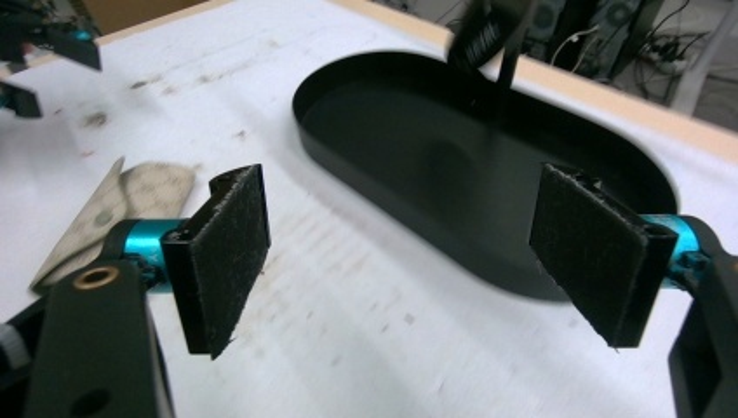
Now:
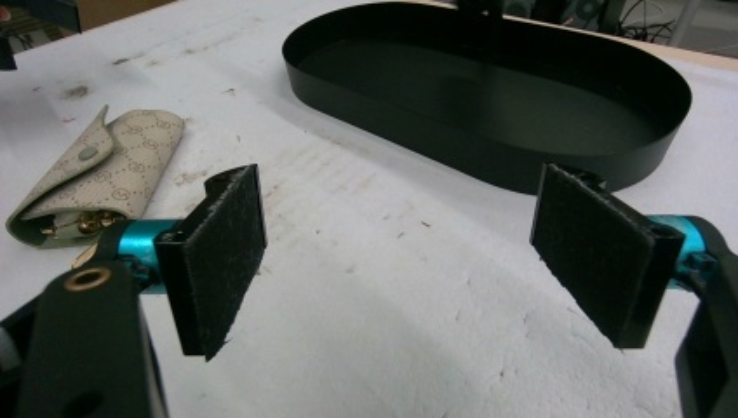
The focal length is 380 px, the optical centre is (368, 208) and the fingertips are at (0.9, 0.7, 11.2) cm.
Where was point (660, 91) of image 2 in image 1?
[654, 187]
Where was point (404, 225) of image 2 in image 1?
[390, 317]
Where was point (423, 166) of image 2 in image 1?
[414, 249]
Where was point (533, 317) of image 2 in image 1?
out of view
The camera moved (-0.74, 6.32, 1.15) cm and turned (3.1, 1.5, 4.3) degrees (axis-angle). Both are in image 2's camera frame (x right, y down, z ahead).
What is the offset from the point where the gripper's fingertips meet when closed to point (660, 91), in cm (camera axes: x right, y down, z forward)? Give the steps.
In image 1: (654, 187)
Lens distortion: small
Without the rotation = (654, 187) rotated by (-3.1, -1.5, -4.3) degrees = (636, 187)
Disparity in y = 187 - 91 = 96 px
Pixels from centre = 187 - 208 = -21 px
Depth = (focal length * move down - pixels from centre * move ahead) / disparity = (380 * 6.32 - (-21) * 1.15) / 96 = (2401.6 - (-24.15)) / 96 = 2425.75 / 96 = 25.3 cm
Right of the camera: about 19.7 cm
Down from the camera: about -7.9 cm
From the fingertips = (right, down, depth) - fingertips = (19.7, -7.9, 25.3) - (0.9, 0.7, 11.2) = (18.8, -8.6, 14.1) cm
Between the fingers? no
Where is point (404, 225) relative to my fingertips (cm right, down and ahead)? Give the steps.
In image 1: (390, 317)
Lens distortion: small
Without the rotation = (390, 317) rotated by (-3.1, -1.5, -4.3) degrees = (389, 338)
Disparity in y = 338 - 225 = 113 px
Pixels from centre = 338 - 208 = 130 px
Depth = (focal length * move down - pixels from centre * move ahead) / disparity = (380 * 6.32 - 130 * 1.15) / 113 = (2401.6 - 149.5) / 113 = 2252.1 / 113 = 19.9 cm
Right of the camera = (x - centre x) * depth / focal length = (404 - 368) * 19.9 / 380 = 1.9 cm
Down from the camera = (y - centre y) * depth / focal length = (225 - 208) * 19.9 / 380 = 0.9 cm
From the fingertips = (right, down, depth) - fingertips = (1.9, 0.9, 19.9) - (0.9, 0.7, 11.2) = (1.0, 0.2, 8.7) cm
Between the fingers? no
